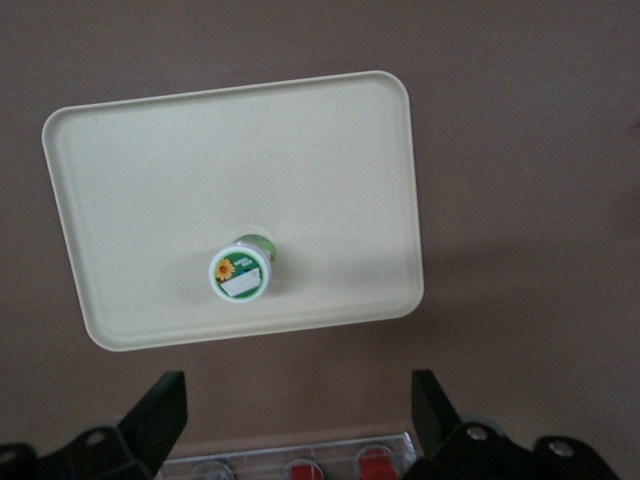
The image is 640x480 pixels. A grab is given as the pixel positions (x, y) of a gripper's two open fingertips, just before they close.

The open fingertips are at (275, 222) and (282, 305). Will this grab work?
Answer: No

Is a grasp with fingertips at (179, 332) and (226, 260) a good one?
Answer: No

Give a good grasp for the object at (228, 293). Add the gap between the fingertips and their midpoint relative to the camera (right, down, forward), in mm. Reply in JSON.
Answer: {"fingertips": [[211, 244], [276, 289]], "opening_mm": 76, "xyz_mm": [-78, 26, 376]}

